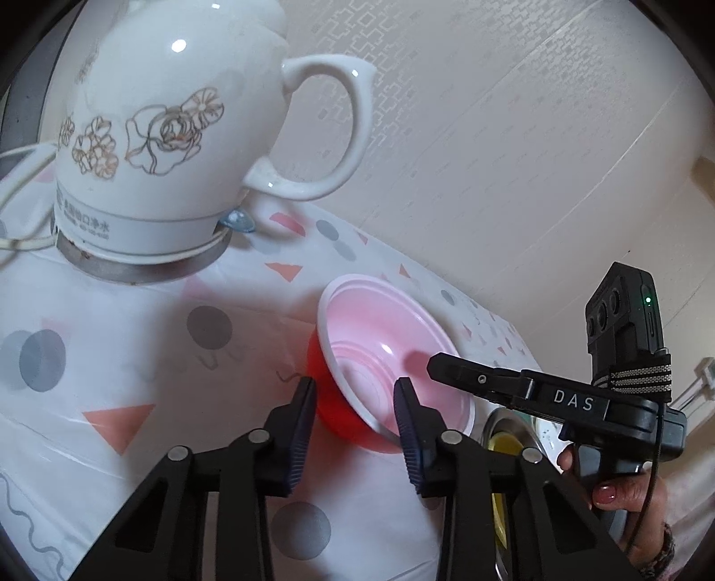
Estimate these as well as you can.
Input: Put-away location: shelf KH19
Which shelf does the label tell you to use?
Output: The label says to use shelf KH19.
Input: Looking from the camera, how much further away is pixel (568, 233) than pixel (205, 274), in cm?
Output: 35.1 centimeters.
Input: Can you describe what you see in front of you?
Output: A white floral kettle and a pink and red bowl are on a table with a patterned cloth, while a hand on the right holds a black gripper labelled DAS that reaches to the bowl.
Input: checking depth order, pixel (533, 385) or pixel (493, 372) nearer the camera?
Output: Pixel (533, 385).
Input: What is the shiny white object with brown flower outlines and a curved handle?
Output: A kettle
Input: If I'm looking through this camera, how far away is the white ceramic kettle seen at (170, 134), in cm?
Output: 7.5 centimeters.
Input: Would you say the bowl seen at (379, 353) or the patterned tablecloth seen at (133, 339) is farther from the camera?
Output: The bowl.
